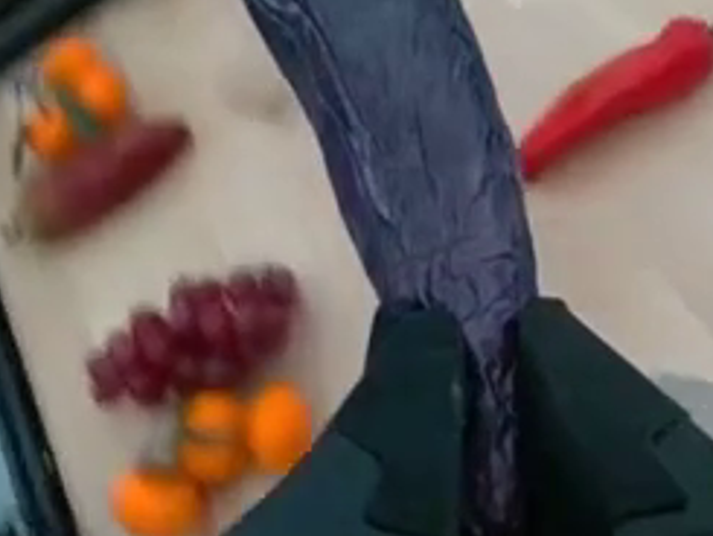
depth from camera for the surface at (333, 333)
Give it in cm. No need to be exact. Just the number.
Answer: 53
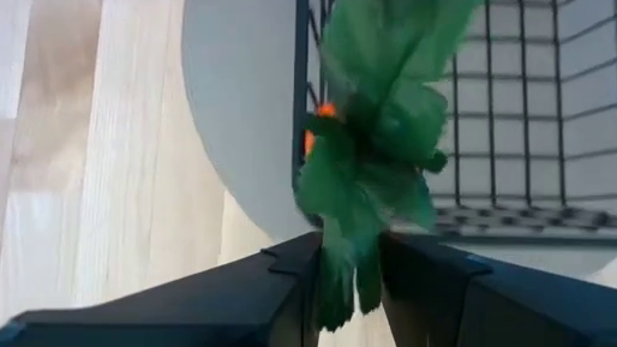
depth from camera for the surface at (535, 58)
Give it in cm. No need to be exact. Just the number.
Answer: 28
